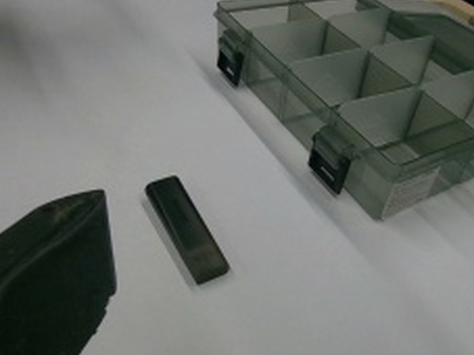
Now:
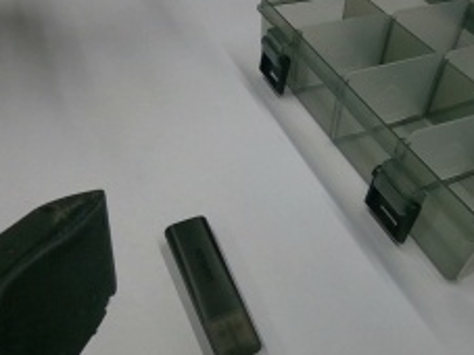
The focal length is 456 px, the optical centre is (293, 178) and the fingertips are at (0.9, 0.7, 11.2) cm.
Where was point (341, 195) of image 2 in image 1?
[289, 161]
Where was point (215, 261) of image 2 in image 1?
[188, 208]
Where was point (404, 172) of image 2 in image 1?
[337, 136]
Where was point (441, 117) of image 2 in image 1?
[366, 95]
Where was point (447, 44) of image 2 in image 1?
[373, 43]
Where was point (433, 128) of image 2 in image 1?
[358, 101]
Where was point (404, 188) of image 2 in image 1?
[337, 147]
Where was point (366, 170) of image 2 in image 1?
[308, 140]
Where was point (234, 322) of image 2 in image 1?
[207, 251]
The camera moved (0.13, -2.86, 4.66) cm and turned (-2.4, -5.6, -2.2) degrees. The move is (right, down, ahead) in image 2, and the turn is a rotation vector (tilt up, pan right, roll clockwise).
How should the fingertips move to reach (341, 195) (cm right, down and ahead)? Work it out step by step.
Match in image 1: (289, 161)
Lens distortion: small
Without the rotation = (289, 161) rotated by (2.4, 5.6, 2.2) degrees = (335, 142)
Parallax in y = 142 − 195 = -53 px
Pixels from centre = 142 − 178 = -36 px
Depth = (focal length × move down − pixels from centre × move ahead) ÷ parallax = (456 × (-2.86) − (-36) × 4.66) ÷ (-53) = (-1304.16 − (-167.76)) ÷ (-53) = -1136.4 ÷ (-53) = 21.4 cm
Right of the camera = (x − centre x) × depth ÷ focal length = (341 − 293) × 21.4 ÷ 456 = 2.3 cm
Down from the camera = (y − centre y) × depth ÷ focal length = (195 − 178) × 21.4 ÷ 456 = 0.8 cm
Offset = (right, down, depth) − fingertips = (2.3, 0.8, 21.4) − (0.9, 0.7, 11.2) = (1.4, 0.1, 10.2) cm
Would closing now pinch that exact spot? no
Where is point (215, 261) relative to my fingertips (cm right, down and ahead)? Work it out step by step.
Match in image 1: (188, 208)
Lens distortion: small
Without the rotation = (188, 208) rotated by (2.4, 5.6, 2.2) degrees = (233, 185)
Parallax in y = 185 − 261 = -76 px
Pixels from centre = 185 − 178 = 7 px
Depth = (focal length × move down − pixels from centre × move ahead) ÷ parallax = (456 × (-2.86) − 7 × 4.66) ÷ (-76) = (-1304.16 − 32.62) ÷ (-76) = -1336.78 ÷ (-76) = 17.6 cm
Right of the camera = (x − centre x) × depth ÷ focal length = (215 − 293) × 17.6 ÷ 456 = -3.0 cm
Down from the camera = (y − centre y) × depth ÷ focal length = (261 − 178) × 17.6 ÷ 456 = 3.2 cm
Offset = (right, down, depth) − fingertips = (-3.0, 3.2, 17.6) − (0.9, 0.7, 11.2) = (-3.9, 2.5, 6.4) cm
Would closing now pinch that exact spot? no
